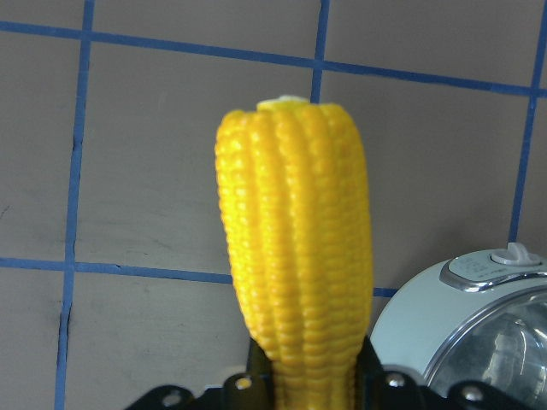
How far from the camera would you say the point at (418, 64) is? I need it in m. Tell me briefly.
0.425 metres.
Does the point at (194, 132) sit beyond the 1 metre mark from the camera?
No
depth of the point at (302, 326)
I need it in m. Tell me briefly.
0.123 metres, roughly.
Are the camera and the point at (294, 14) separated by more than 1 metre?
No
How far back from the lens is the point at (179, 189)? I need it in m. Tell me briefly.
Somewhere near 0.418 metres.
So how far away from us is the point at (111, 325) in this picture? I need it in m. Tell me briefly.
0.423 metres.
